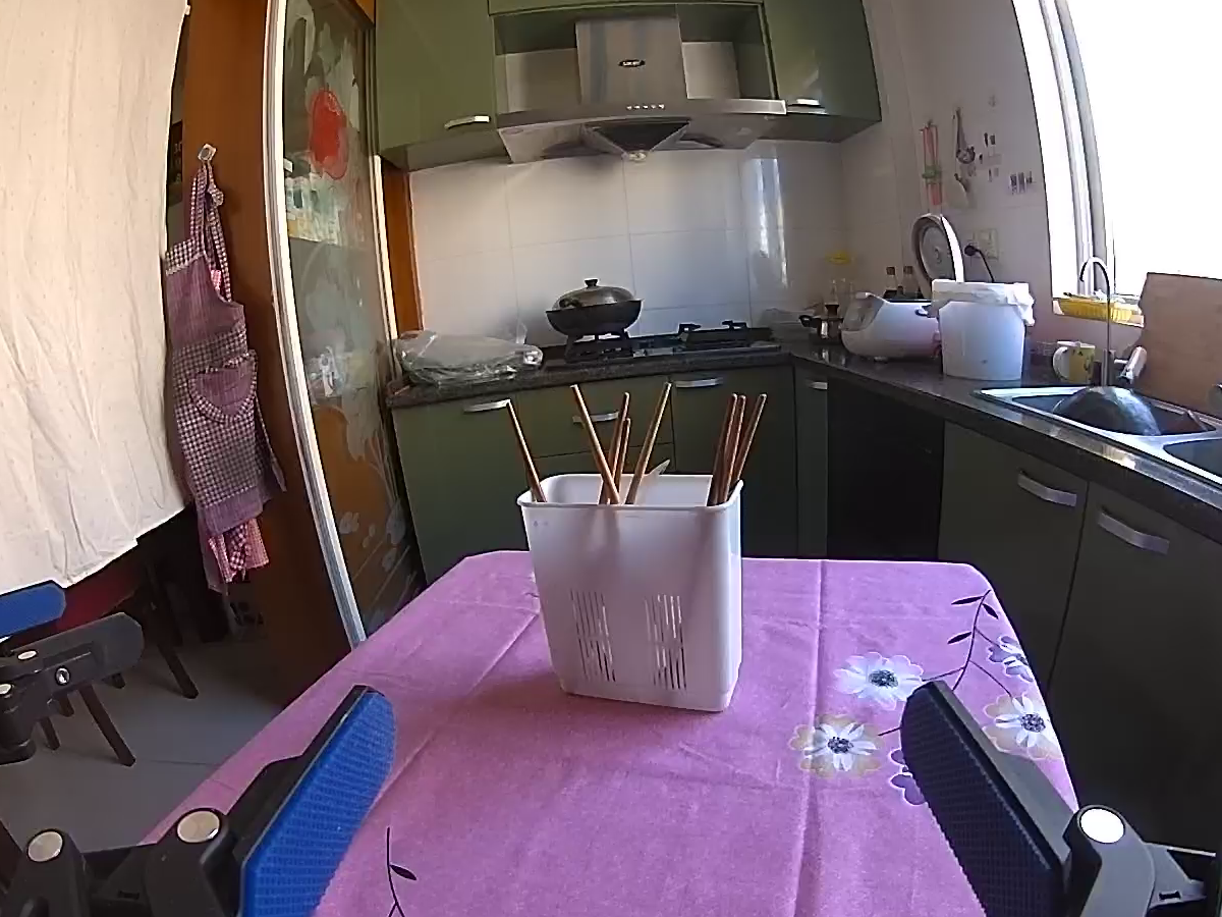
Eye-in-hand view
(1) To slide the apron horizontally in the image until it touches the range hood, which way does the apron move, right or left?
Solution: Right
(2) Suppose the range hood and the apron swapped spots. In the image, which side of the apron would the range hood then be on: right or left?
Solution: Left
